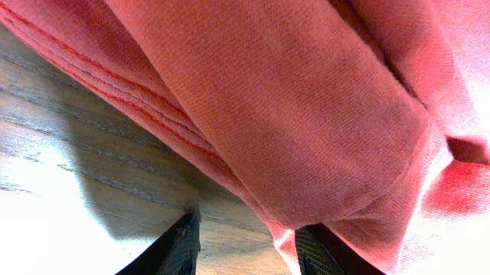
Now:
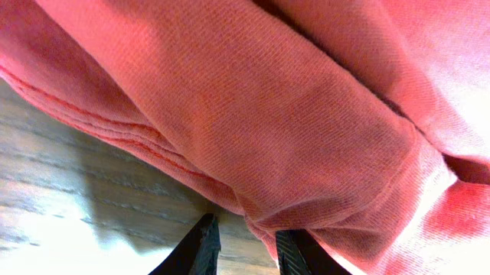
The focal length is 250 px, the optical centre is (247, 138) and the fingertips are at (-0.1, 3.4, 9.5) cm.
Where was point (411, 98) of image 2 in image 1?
[430, 67]
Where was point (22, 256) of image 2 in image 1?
out of view
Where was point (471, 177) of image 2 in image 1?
[465, 157]
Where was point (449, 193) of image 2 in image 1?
[445, 173]
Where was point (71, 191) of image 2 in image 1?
[48, 132]
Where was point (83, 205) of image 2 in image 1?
[62, 150]
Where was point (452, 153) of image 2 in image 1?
[452, 132]
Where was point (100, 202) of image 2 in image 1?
[82, 147]
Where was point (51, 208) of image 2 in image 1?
[22, 149]
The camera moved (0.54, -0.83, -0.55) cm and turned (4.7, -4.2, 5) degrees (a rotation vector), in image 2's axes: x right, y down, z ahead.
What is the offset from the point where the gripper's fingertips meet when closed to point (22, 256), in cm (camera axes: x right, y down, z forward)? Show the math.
Match in image 1: out of view, so can't triangulate
Estimated depth ≈ 8.0 cm
Right of the camera = (x - centre x) · depth / focal length = (22 - 247) · 8.0 / 250 = -7.2 cm
Down from the camera = (y - centre y) · depth / focal length = (256 - 138) · 8.0 / 250 = 3.8 cm
From the fingertips = (right, down, depth) - fingertips = (-7.2, 3.8, 8.0) - (-0.1, 3.4, 9.5) = (-7.1, 0.4, -1.5) cm
Would closing now pinch that exact spot? no
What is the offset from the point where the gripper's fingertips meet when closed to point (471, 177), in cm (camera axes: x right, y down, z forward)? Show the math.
Match in image 1: (465, 157)
Lens distortion: small
With the camera's turn undone = (465, 157) rotated by (-4.7, 4.2, -5) degrees = (503, 158)
Parallax in x = 503 - 471 = 32 px
Pixels from centre = 503 - 247 = 256 px
Depth = (focal length · move right - pixels from centre · move ahead) / parallax = (250 · 0.54 - 256 · (-0.55)) / 32 = (135 - (-140.8)) / 32 = 275.8 / 32 = 8.6 cm
Right of the camera ≈ 7.9 cm
Down from the camera ≈ 1.4 cm
From the fingertips = (right, down, depth) - fingertips = (7.9, 1.4, 8.6) - (-0.1, 3.4, 9.5) = (8.0, -2.0, -0.9) cm
Would closing now pinch that exact spot? no
